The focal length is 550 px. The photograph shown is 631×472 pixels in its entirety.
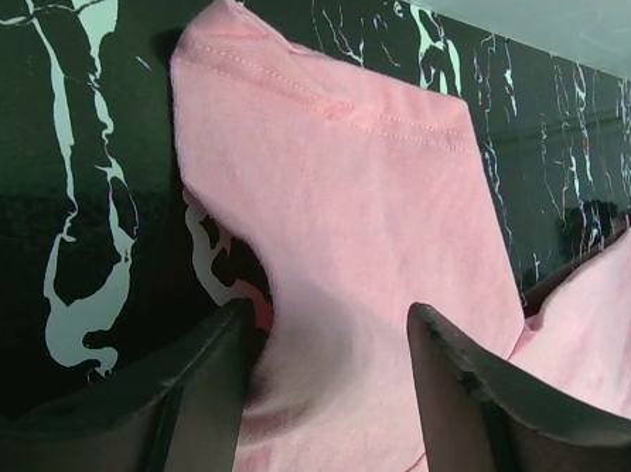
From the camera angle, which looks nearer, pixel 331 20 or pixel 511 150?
pixel 331 20

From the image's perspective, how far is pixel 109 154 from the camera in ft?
0.428

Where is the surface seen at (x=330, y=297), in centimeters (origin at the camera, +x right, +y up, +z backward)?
(0.5, -1.9, -17.3)

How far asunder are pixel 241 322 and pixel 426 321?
44 mm

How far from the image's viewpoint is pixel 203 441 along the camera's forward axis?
97mm

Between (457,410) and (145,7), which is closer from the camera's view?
(457,410)

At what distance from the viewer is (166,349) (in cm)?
10.7

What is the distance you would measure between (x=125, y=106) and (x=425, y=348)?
9.1cm

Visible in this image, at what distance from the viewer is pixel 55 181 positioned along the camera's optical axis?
0.397ft

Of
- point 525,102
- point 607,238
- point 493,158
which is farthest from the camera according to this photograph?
point 607,238

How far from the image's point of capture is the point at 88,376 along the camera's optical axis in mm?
123

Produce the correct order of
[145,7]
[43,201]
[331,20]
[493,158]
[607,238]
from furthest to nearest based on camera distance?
[607,238]
[493,158]
[331,20]
[145,7]
[43,201]

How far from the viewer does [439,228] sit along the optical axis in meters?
0.222

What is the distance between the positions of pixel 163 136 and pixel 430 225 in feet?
0.383

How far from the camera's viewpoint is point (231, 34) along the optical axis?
144 mm

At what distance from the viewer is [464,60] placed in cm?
26.8

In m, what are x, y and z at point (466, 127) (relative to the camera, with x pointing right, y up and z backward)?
(0.064, 0.046, -0.233)

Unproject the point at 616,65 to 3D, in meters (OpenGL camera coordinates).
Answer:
(0.242, 0.137, -0.433)

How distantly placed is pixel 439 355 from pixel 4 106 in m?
0.101

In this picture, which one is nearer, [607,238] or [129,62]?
[129,62]

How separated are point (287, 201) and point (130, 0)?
0.068m

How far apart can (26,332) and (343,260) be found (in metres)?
0.099

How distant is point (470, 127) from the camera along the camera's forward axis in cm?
23.5
